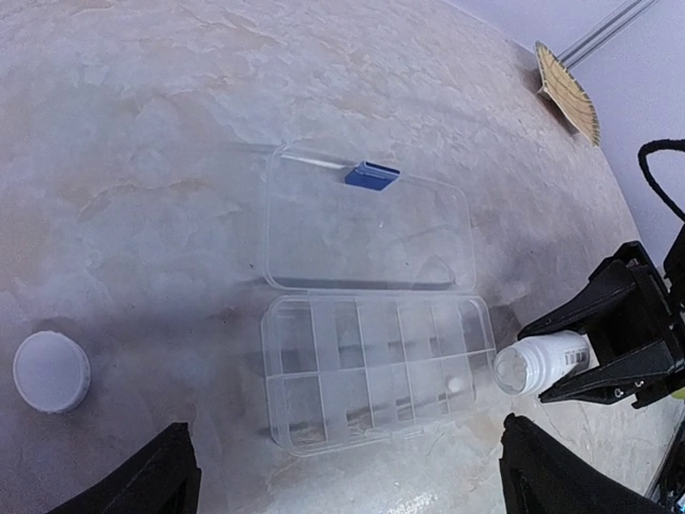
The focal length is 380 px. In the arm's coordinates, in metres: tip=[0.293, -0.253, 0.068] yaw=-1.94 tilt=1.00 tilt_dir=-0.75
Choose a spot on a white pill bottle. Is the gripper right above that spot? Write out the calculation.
White pill bottle: at (541, 364)
Going straight down, the gripper lands at: (274, 438)
Error right in the picture ≈ 0.121 m
Error up in the picture ≈ 0.028 m
Picture right, in the arm's axes = (cos(yaw), sin(yaw)) = (cos(-1.94), sin(-1.94)) = (-0.361, -0.933)
Picture up, in the arm's axes = (-sin(yaw), cos(yaw)) = (0.933, -0.361)
Move = error right * picture right + error up * picture up = 0.121 * (-0.361, -0.933) + 0.028 * (0.933, -0.361) = (-0.018, -0.123) m
New position = tip + move = (0.293, -0.253) + (-0.018, -0.123) = (0.275, -0.376) m
Length of the move = sqrt((-0.018)^2 + (-0.123)^2) = 0.124 m
Lined up (within 0.02 m)? 0.124 >= 0.02, so no
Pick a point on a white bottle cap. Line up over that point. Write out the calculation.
White bottle cap: at (50, 371)
Going straight down, the gripper lands at: (274, 438)
Error right in the picture ≈ -0.089 m
Error up in the picture ≈ 0.015 m
Picture right, in the arm's axes = (cos(yaw), sin(yaw)) = (cos(-1.94), sin(-1.94)) = (-0.361, -0.933)
Picture up, in the arm's axes = (-sin(yaw), cos(yaw)) = (0.933, -0.361)
Move = error right * picture right + error up * picture up = -0.089 * (-0.361, -0.933) + 0.015 * (0.933, -0.361) = (0.046, 0.078) m
New position = tip + move = (0.293, -0.253) + (0.046, 0.078) = (0.339, -0.175) m
Length of the move = sqrt(0.046^2 + 0.078^2) = 0.091 m
Lined up to begin with (within 0.02 m)? 0.091 >= 0.02, so no
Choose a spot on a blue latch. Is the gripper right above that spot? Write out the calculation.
Blue latch: at (370, 175)
Going straight down, the gripper lands at: (274, 438)
Error right in the picture ≈ 0.045 m
Error up in the picture ≈ 0.136 m
Picture right, in the arm's axes = (cos(yaw), sin(yaw)) = (cos(-1.94), sin(-1.94)) = (-0.361, -0.933)
Picture up, in the arm's axes = (-sin(yaw), cos(yaw)) = (0.933, -0.361)
Move = error right * picture right + error up * picture up = 0.045 * (-0.361, -0.933) + 0.136 * (0.933, -0.361) = (0.111, -0.091) m
New position = tip + move = (0.293, -0.253) + (0.111, -0.091) = (0.404, -0.344) m
Length of the move = sqrt(0.111^2 + (-0.091)^2) = 0.144 m
Lined up (within 0.02 m)? 0.144 >= 0.02, so no
